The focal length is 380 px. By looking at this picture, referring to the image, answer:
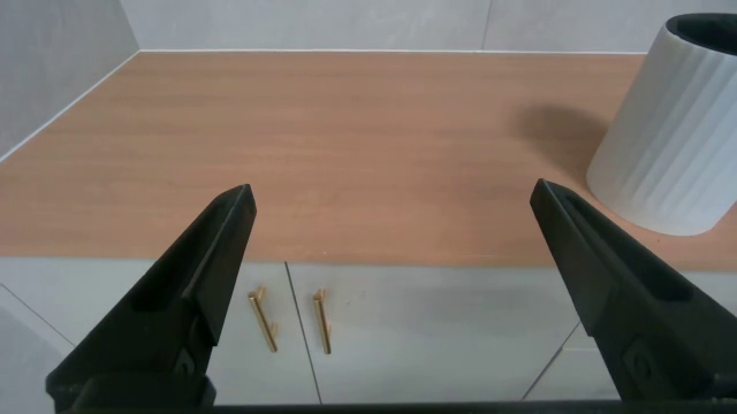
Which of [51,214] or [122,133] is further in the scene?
[122,133]

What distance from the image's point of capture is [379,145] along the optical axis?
0.523 metres

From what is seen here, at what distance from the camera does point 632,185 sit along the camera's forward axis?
0.394 m

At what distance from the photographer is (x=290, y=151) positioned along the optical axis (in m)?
0.515

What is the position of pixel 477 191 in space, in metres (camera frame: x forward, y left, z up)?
(0.450, -0.134, 0.022)

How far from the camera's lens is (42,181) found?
1.561 feet

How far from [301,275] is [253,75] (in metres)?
0.459

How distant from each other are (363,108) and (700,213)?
0.448m

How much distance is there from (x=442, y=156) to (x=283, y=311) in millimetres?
291

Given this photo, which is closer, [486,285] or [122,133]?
[486,285]

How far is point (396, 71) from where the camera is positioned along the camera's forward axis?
0.710 metres

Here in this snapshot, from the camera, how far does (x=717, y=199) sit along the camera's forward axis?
0.368 meters

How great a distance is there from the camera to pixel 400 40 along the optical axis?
0.778 metres

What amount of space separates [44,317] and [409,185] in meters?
0.521

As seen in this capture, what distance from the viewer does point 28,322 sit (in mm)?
513

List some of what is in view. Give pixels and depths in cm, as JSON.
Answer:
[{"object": "white cup", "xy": [679, 127], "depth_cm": 33.9}]

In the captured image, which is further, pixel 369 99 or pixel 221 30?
pixel 221 30

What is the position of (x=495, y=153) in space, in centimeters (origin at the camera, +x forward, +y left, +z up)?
(50.8, -17.7, 7.7)
